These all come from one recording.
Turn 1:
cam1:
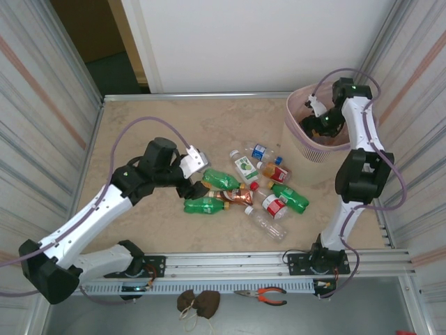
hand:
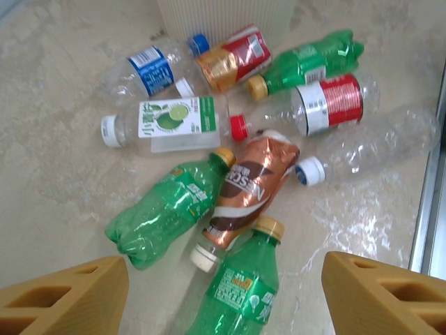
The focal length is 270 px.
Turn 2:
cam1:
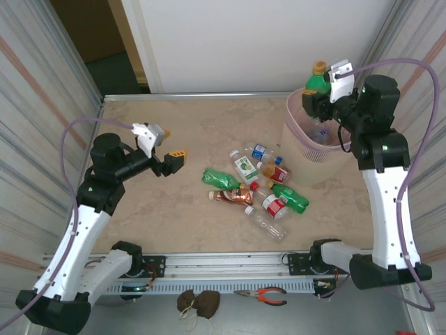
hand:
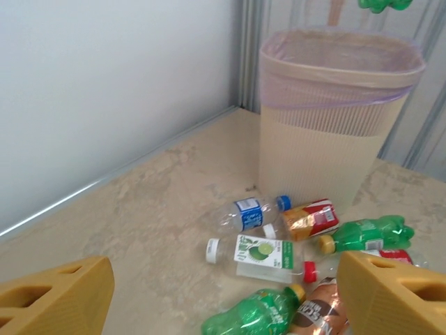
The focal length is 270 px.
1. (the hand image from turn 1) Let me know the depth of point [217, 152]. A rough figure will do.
Approximately 32 cm.
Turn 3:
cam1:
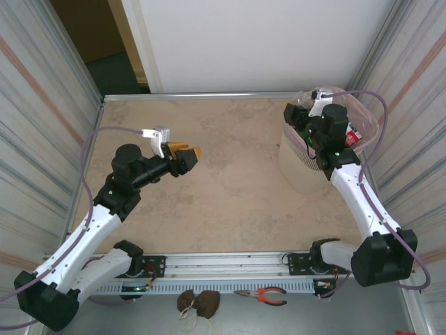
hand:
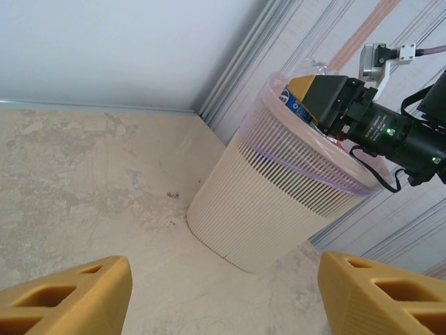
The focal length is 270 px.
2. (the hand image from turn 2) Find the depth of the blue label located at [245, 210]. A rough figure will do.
The blue label located at [245, 210] sits about 49 cm away.
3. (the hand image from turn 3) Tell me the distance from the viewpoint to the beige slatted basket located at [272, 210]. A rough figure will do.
Depth: 45 cm.
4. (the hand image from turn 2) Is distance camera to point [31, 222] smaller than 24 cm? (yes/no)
No.
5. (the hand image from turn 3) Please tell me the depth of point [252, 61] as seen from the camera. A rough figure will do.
Roughly 86 cm from the viewpoint.
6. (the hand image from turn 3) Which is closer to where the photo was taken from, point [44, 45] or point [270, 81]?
Point [270, 81] is closer.
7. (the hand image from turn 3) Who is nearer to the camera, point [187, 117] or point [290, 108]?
Point [290, 108] sits closer.
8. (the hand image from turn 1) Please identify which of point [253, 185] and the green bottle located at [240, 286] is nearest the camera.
The green bottle located at [240, 286] is the nearer one.
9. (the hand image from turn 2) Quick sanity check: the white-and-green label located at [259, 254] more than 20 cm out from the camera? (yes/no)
Yes.
